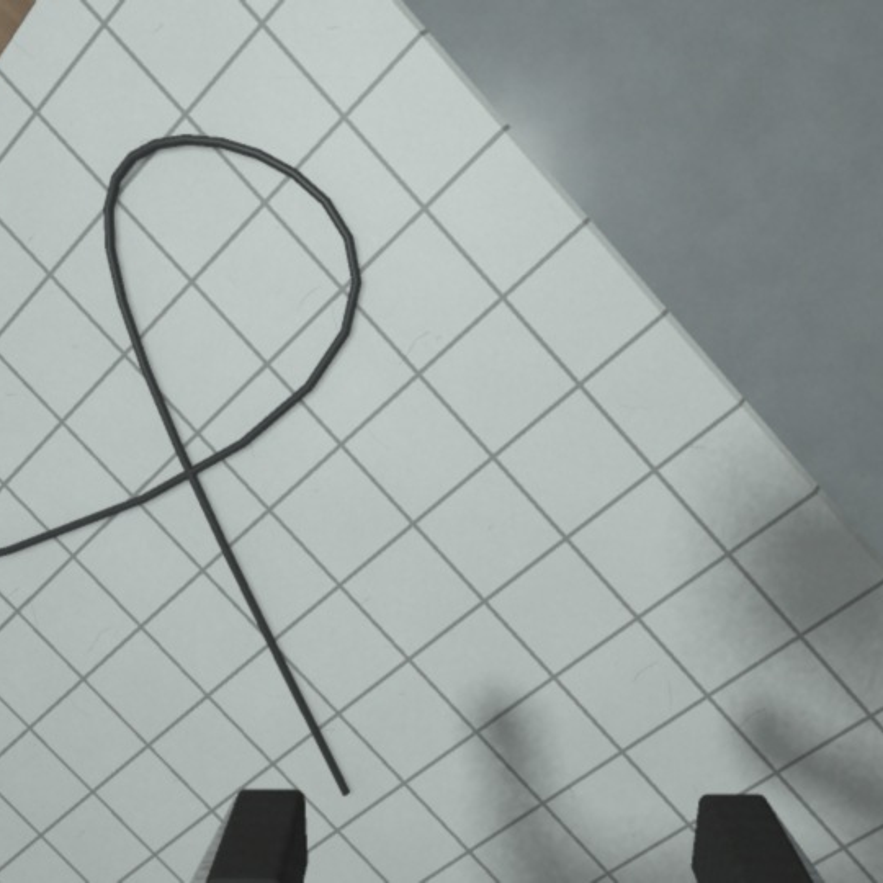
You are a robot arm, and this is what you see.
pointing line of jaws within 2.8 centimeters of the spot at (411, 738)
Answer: No
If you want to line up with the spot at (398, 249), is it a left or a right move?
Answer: Left
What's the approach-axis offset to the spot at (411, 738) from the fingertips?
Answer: 112 millimeters
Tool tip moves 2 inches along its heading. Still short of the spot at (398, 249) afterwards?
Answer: Yes
